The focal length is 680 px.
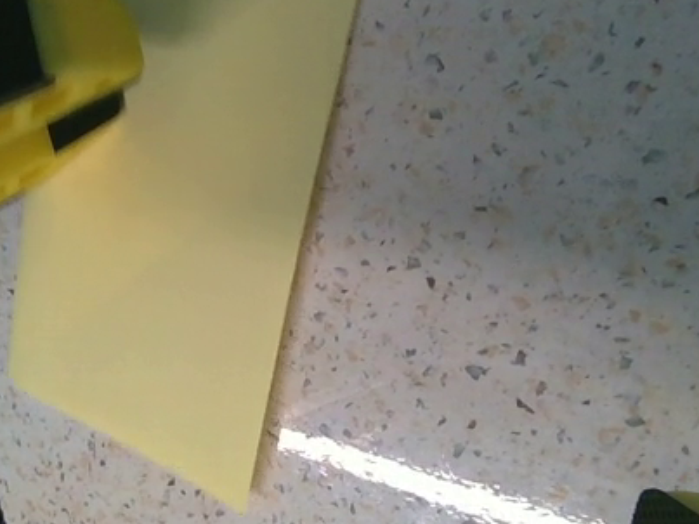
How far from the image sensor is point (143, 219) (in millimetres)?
180

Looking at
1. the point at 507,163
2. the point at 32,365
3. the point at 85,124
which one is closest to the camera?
the point at 507,163

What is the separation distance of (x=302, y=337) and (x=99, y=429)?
7.7 cm

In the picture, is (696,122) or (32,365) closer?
(696,122)

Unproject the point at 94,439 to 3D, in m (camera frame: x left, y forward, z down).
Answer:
(0.076, 0.197, 0.053)

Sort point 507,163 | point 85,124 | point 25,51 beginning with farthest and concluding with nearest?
point 85,124 > point 507,163 > point 25,51

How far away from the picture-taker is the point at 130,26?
152 mm

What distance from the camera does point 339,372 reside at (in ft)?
0.52

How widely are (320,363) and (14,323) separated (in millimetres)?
108

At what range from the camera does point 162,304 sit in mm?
181

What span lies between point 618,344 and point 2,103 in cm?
12.2

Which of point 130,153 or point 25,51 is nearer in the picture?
point 25,51

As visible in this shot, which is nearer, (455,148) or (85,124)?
(455,148)

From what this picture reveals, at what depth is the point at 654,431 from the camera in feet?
0.43

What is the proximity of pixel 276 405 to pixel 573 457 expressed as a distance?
70 mm

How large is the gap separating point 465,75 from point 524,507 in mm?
91

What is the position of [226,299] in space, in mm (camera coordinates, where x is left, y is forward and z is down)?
(31, 171, 10)

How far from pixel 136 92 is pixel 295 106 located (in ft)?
0.16

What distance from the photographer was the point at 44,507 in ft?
0.69

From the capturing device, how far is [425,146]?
0.15m

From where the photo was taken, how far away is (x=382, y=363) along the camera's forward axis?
155mm

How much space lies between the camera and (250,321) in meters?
0.17

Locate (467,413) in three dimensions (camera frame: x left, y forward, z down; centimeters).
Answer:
(-2.5, 14.8, 3.3)
